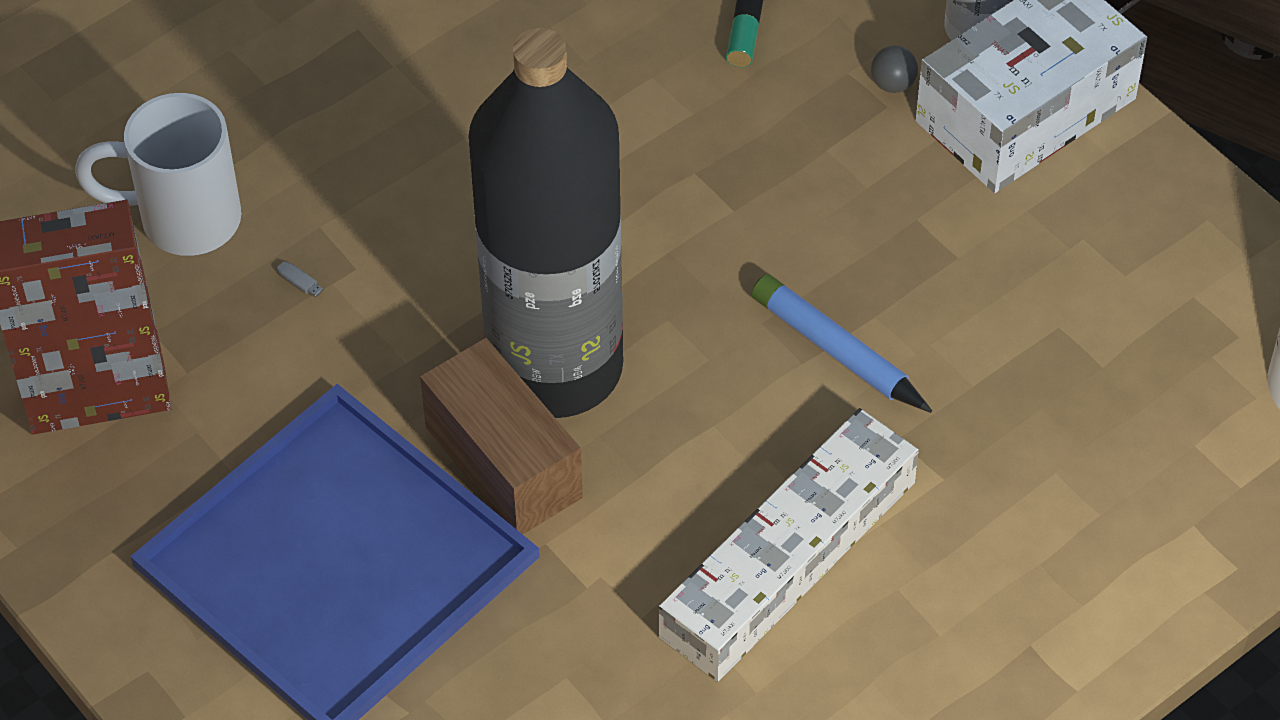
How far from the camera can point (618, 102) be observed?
7.255ft

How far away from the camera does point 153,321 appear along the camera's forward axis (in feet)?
6.636

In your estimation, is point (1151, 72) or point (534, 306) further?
point (1151, 72)

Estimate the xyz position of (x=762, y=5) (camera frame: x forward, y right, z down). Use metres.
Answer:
(2.247, 0.085, -0.245)

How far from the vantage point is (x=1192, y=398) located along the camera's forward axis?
2.071 metres

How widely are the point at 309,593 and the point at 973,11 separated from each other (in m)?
0.610

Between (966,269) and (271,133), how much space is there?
0.477m

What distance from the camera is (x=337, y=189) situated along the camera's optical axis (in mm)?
2170

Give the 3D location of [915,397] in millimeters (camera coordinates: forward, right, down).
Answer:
(2056, 174, 24)

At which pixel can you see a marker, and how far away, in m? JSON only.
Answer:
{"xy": [837, 341], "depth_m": 2.075}

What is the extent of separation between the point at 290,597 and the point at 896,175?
50.5 cm

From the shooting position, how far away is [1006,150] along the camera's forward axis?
2132mm

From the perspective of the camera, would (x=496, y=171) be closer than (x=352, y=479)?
Yes

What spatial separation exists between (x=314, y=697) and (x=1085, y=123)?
65.6 centimetres

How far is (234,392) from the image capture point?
6.817 feet

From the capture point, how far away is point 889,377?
6.755 feet

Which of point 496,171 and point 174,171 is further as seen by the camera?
point 174,171

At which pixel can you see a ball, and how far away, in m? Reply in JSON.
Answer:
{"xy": [894, 69], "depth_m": 2.190}

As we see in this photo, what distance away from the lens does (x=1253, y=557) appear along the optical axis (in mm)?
2003
